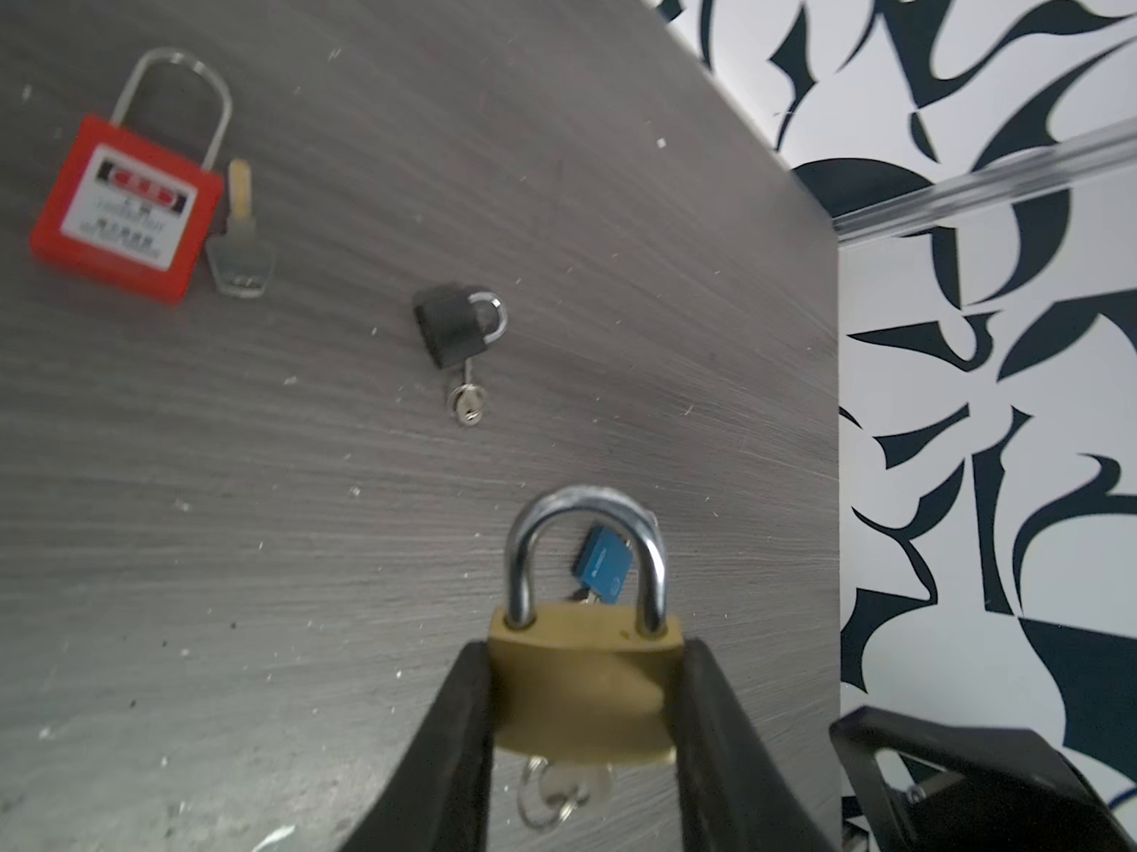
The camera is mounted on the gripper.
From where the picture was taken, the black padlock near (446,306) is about 10.0 inches away.
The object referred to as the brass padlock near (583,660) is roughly 1.9 inches long.
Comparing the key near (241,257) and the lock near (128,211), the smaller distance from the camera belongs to the lock.
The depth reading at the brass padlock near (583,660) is 3.3 inches.
